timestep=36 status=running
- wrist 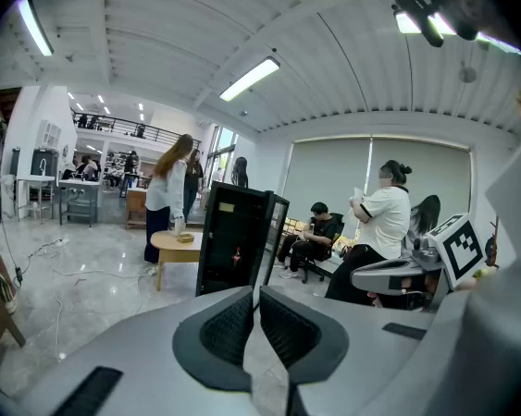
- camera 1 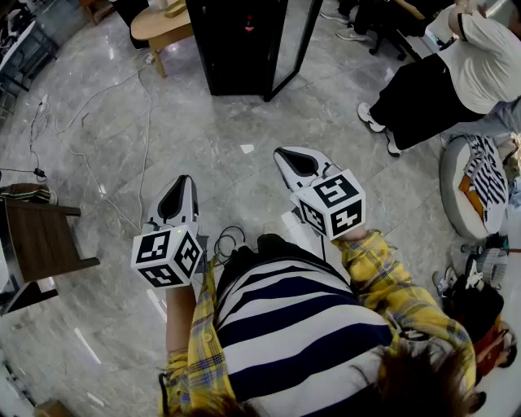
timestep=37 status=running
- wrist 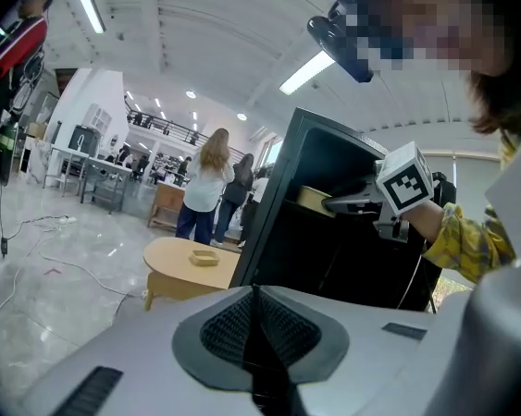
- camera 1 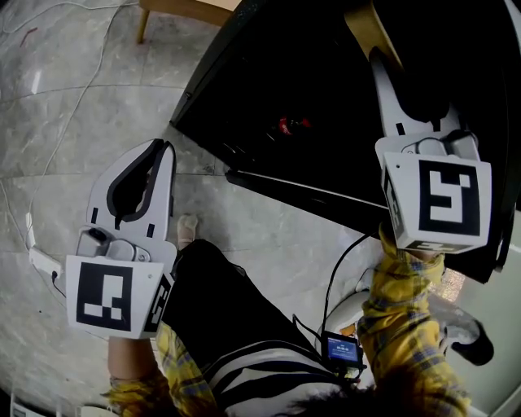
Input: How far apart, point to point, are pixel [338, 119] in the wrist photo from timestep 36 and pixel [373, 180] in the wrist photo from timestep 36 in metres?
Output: 1.28 m
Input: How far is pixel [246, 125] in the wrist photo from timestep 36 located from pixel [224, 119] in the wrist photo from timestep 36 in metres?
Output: 0.60 m
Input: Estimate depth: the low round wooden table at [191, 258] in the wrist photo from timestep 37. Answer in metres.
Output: 0.71 m
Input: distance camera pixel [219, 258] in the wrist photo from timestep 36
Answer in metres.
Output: 1.06 m
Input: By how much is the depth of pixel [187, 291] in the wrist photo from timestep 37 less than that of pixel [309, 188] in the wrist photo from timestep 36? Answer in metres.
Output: 2.22 m
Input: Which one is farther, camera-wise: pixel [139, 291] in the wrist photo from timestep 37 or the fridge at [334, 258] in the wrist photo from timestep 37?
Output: Pixel [139, 291] in the wrist photo from timestep 37
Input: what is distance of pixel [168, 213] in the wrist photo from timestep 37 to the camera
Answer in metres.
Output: 2.14 m
